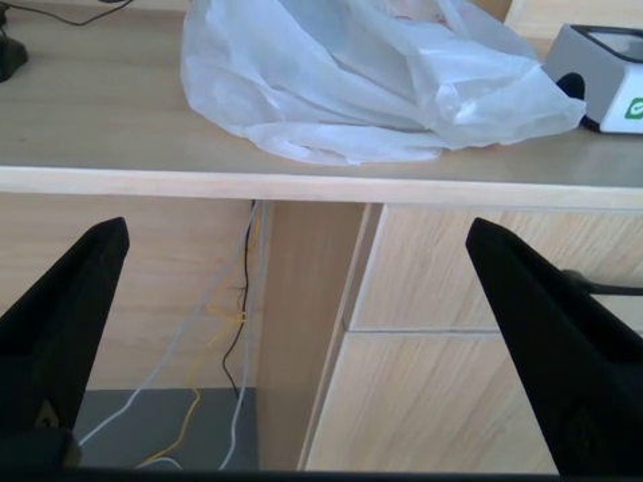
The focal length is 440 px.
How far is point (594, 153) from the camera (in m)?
0.33
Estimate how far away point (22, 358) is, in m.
0.08
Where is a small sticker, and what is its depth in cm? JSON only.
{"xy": [639, 106], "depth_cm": 35.5}
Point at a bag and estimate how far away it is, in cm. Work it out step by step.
Pixel: (347, 81)
Edge pixels: (182, 82), (552, 82)
Size in pixels = 552 − 182 = 370 px
Physical size ≈ 24.5 cm
Depth = focal length × physical size / size in pixels = 440 × 24.5 / 370 = 29.1 cm
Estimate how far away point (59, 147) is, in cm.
29.3
